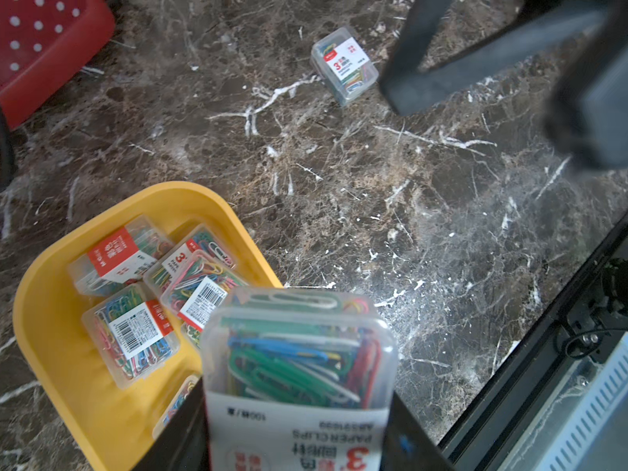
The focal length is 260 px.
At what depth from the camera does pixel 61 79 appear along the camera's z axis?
0.23 metres

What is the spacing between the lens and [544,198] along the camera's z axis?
1.253 feet

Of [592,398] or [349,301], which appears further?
[592,398]

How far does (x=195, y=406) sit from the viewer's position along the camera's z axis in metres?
0.06

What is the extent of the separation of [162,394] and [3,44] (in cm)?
29.4

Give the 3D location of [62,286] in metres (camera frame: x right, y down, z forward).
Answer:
(-0.193, 0.037, 0.185)

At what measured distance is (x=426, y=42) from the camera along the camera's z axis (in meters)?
0.09

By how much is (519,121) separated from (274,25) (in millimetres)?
350

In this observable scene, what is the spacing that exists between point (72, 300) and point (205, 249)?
4.32 inches

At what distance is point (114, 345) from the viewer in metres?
0.20

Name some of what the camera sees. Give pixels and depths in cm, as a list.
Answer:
- storage box (51,334): 17.3 cm

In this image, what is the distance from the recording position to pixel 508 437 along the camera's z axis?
1.026 feet

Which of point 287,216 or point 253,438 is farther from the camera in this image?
point 287,216

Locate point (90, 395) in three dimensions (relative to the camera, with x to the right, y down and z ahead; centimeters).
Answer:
(-16.3, 10.9, 17.7)

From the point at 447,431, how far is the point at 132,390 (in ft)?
1.04

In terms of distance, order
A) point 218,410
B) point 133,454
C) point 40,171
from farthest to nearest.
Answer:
1. point 40,171
2. point 133,454
3. point 218,410

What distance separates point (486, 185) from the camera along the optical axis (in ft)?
1.18

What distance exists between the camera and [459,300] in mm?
325
